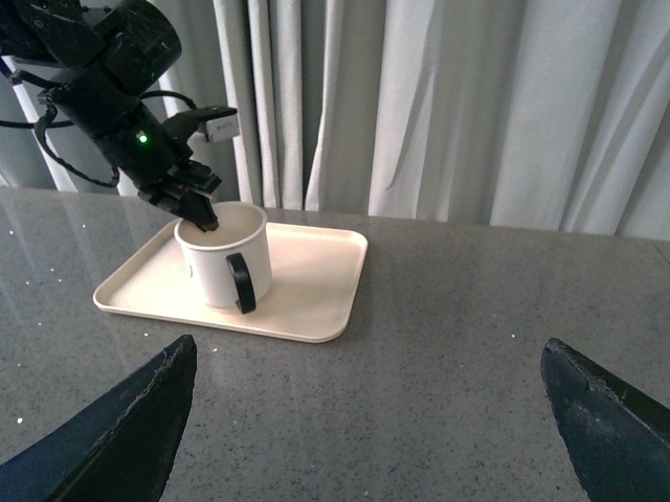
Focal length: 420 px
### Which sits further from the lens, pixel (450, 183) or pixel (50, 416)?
pixel (450, 183)

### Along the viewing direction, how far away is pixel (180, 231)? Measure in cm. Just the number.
42.4

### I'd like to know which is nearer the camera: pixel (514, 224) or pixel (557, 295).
pixel (557, 295)

